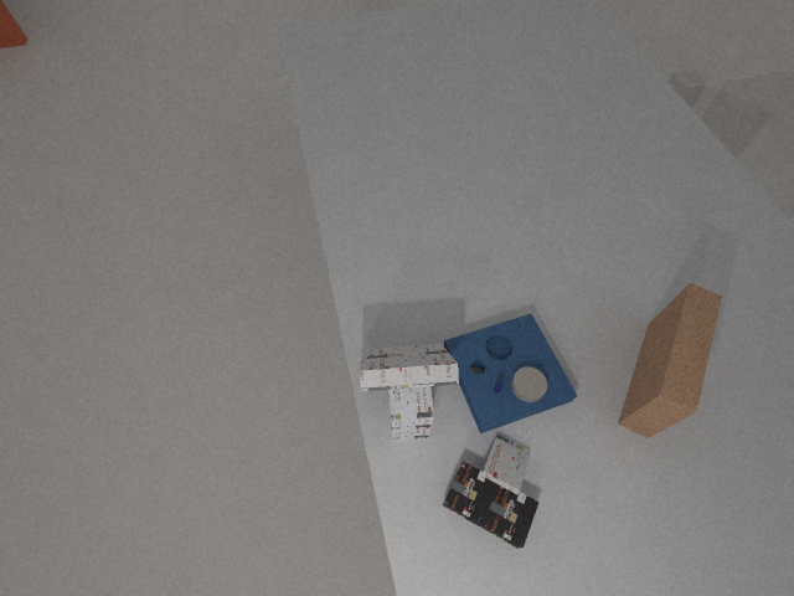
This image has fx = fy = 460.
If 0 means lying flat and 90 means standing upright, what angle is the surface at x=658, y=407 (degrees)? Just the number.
90
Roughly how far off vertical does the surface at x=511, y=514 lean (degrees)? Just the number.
90
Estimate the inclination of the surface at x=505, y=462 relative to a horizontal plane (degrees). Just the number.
28
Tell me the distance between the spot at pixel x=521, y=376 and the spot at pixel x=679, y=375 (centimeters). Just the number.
22
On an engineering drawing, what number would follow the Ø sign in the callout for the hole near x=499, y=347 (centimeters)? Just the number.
5
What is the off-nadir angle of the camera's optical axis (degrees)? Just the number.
31
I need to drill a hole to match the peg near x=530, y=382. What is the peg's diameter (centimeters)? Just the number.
5
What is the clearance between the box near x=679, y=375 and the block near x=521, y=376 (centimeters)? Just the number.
8
